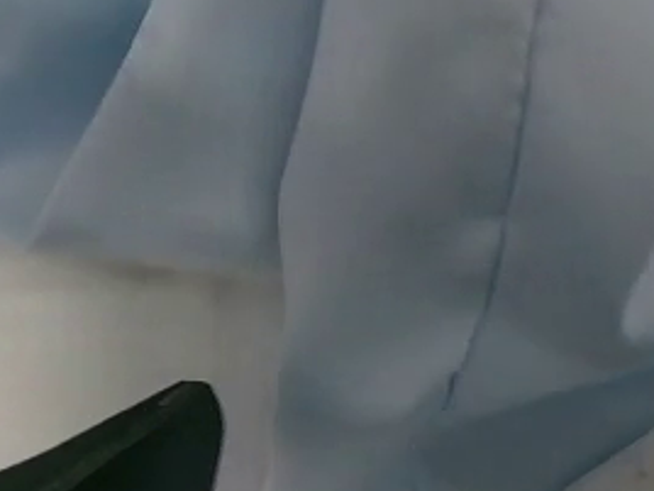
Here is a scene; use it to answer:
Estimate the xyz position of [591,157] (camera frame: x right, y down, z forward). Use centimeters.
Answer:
(3.8, -1.3, 13.3)

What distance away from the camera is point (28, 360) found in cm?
16.3

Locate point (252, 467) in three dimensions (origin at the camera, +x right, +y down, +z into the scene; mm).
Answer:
(-12, 37, 164)

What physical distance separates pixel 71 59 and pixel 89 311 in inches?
1.60

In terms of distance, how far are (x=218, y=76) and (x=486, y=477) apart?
7.5cm

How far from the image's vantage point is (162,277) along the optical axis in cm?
15.4

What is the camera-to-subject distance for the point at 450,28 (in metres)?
0.129

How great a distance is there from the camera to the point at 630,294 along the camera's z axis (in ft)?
0.458

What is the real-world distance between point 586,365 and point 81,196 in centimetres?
7.8

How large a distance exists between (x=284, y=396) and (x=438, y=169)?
0.043 meters

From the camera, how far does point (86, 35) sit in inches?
5.37

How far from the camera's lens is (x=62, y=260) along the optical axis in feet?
0.506

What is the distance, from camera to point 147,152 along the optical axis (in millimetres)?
137

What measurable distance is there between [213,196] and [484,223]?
3.9 cm

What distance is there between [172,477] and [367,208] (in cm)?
4.5

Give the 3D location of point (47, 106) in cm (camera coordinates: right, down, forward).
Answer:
(-3.7, -1.9, 14.1)

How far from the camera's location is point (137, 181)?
0.457ft

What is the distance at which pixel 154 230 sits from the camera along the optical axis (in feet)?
0.471
